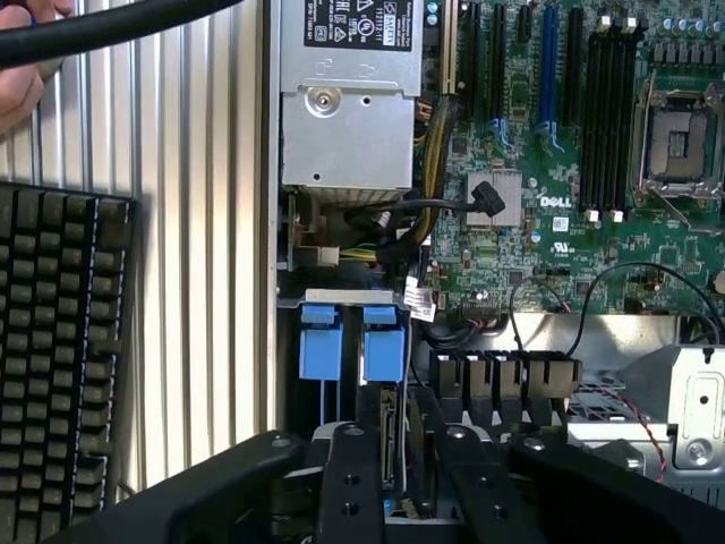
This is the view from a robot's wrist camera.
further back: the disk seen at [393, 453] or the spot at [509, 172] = the spot at [509, 172]
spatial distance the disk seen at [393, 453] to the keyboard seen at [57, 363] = 283 millimeters
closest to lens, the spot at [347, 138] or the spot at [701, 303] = the spot at [347, 138]
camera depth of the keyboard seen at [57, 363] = 352 millimeters
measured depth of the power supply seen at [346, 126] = 211 millimeters
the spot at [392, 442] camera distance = 244 millimeters
